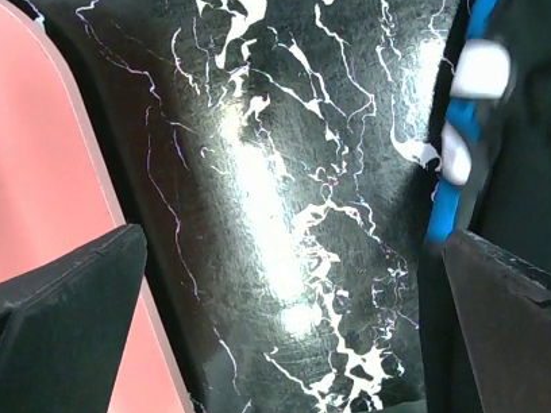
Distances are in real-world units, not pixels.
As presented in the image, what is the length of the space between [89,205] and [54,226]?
0.084 feet

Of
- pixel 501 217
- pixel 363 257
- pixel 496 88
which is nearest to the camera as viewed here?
pixel 496 88

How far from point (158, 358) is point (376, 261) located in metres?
0.15

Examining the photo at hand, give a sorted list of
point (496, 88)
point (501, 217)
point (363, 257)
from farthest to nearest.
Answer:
point (363, 257) → point (501, 217) → point (496, 88)

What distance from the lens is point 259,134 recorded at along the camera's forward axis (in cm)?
32.5

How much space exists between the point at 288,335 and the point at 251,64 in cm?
18.2

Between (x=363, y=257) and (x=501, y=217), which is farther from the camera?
(x=363, y=257)

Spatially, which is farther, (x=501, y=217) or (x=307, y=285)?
(x=307, y=285)

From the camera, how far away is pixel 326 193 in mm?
334

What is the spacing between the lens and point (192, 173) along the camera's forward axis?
1.100ft

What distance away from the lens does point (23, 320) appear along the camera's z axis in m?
0.09

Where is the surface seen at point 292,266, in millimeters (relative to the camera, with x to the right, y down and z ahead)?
(11, 39, 350)

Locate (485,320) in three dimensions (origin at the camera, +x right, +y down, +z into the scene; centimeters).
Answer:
(4.9, 2.6, 12.1)

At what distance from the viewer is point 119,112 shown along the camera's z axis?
0.33 meters

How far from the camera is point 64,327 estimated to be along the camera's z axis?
104 millimetres

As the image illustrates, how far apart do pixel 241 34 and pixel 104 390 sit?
23.4 centimetres

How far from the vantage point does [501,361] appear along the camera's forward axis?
0.11 m

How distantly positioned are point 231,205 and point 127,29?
0.12 metres

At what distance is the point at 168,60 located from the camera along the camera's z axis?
316 millimetres

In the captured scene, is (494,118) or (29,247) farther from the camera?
(29,247)

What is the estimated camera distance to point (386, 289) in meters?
0.35

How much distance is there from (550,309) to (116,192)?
29.4 centimetres

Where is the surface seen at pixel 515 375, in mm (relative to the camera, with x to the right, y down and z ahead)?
(48, 34, 105)
